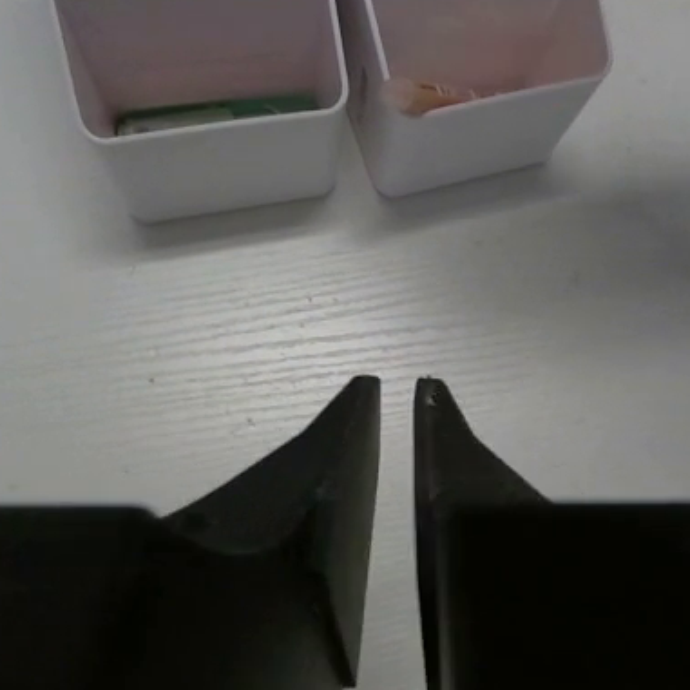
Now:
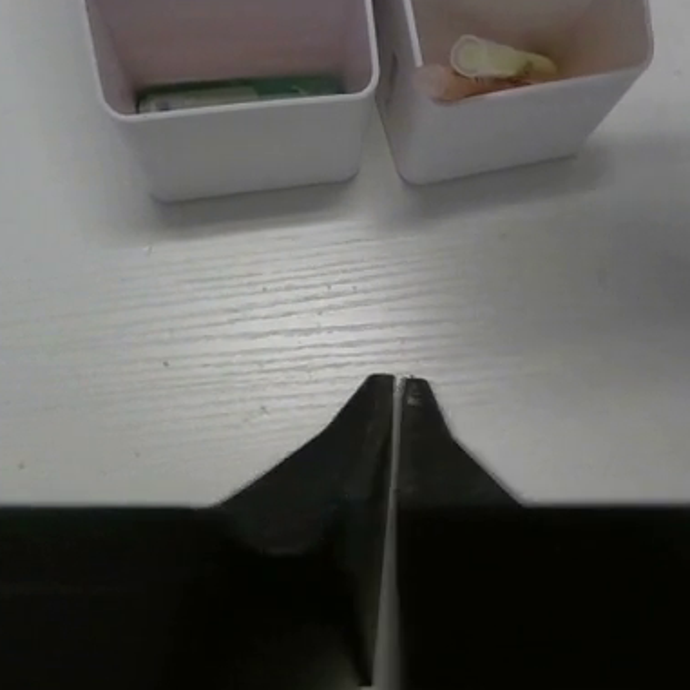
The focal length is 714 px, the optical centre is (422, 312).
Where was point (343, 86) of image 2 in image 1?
[314, 103]
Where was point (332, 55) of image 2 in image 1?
[303, 74]
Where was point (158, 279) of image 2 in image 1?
[142, 299]
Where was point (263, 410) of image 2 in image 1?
[249, 422]
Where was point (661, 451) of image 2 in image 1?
[641, 446]
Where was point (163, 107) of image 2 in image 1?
[141, 130]
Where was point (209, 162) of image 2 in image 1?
[187, 181]
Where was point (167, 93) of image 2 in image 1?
[145, 117]
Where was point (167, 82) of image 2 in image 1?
[144, 106]
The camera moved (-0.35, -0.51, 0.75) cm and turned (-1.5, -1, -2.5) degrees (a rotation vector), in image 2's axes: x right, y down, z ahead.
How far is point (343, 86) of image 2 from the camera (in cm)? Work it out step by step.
Match in image 1: (314, 103)
Lens distortion: small
Corrected for the turn = (314, 103) rotated by (1.5, 1, 2.5) degrees = (336, 79)
Parallax in x = 336 - 343 = -7 px, too small to triangulate
Estimated depth: about 31.1 cm
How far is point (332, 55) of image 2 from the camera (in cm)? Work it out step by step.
Match in image 1: (303, 74)
Lens distortion: small
Corrected for the turn = (303, 74) rotated by (1.5, 1, 2.5) degrees = (326, 49)
Parallax in x = 326 - 332 = -6 px, too small to triangulate
Estimated depth: about 30.0 cm
